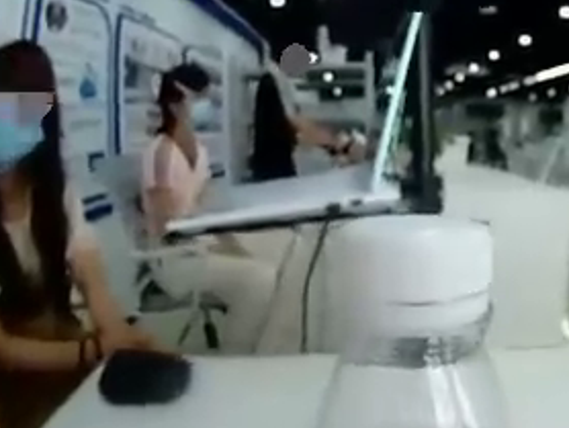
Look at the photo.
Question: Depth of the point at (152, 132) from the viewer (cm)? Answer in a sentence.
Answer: From the lens, the point at (152, 132) is about 292.5 cm away.

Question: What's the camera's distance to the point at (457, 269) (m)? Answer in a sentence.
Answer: The camera is separated from the point at (457, 269) by 0.071 m.

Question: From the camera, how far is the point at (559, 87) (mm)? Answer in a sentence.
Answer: Measured from the camera, the point at (559, 87) is 3934 mm away.

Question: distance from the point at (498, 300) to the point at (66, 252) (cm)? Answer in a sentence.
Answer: The segment joining the point at (498, 300) and the point at (66, 252) has a length of 163.0 cm.

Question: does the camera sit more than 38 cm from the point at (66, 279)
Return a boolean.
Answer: True

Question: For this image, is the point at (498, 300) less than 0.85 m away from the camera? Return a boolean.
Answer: False

